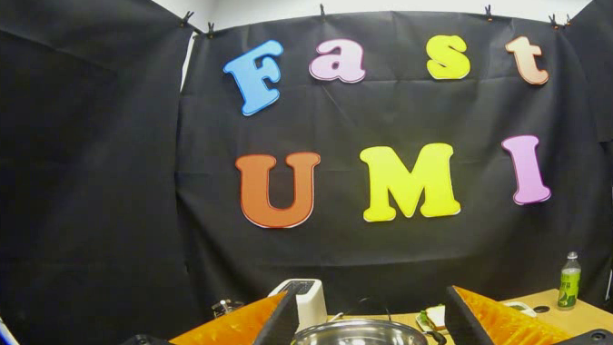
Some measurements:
Input: In this photo, does the white toaster at column 307, row 300 lie less than 55 inches from the point the shot was taken from?
1: No
2: Yes
Output: 2
Input: In this photo, does the green bottle at column 568, row 282 lie less than 10 inches from the point the shot was taken from?
1: Yes
2: No
Output: 2
Input: In this photo, does the point at column 186, row 162 lie less than 100 inches from the point the shot was taken from?
1: No
2: Yes
Output: 2
Input: In this photo, does the point at column 315, row 77 lie less than 80 inches from the point the shot was taken from?
1: Yes
2: No
Output: 1
Input: In this photo, does the point at column 441, row 243 lie less than 21 inches from the point the shot was taken from?
1: No
2: Yes
Output: 1
Input: In this photo, does the point at column 548, row 0 lie less than 29 inches from the point the shot was taken from?
1: Yes
2: No
Output: 2
Input: If I'm looking through this camera, how far away is the point at column 322, row 108?
1: 42.2 inches
2: 73.8 inches
3: 128.9 inches
4: 225.1 inches
Output: 1
